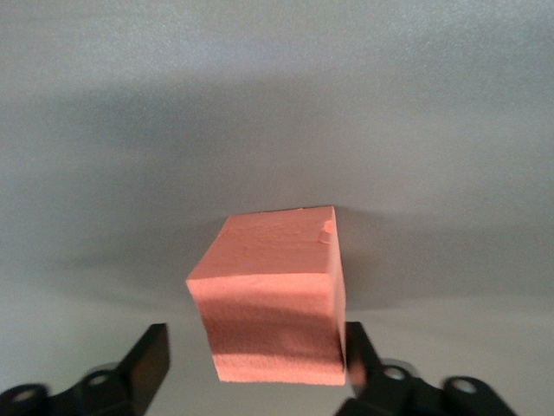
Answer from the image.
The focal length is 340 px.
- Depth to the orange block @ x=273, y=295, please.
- About 0.130 meters.
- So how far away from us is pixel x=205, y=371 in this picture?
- About 0.245 meters.
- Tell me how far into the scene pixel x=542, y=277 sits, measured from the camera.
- About 0.178 meters.
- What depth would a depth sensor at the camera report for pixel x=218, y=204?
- About 0.188 meters.
